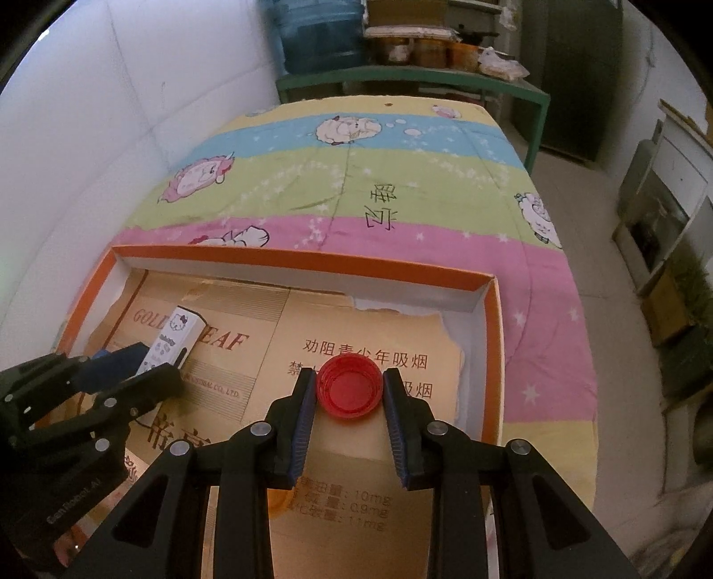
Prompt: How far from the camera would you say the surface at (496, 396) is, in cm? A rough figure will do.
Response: 9 centimeters

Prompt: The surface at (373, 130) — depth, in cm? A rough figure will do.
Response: 29 centimeters

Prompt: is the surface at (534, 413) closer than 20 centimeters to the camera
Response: Yes

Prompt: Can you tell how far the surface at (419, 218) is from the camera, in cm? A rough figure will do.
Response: 19 centimeters

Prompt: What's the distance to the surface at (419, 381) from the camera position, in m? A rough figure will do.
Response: 0.12 meters

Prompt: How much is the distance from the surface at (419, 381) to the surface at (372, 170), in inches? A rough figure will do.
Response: 8 inches

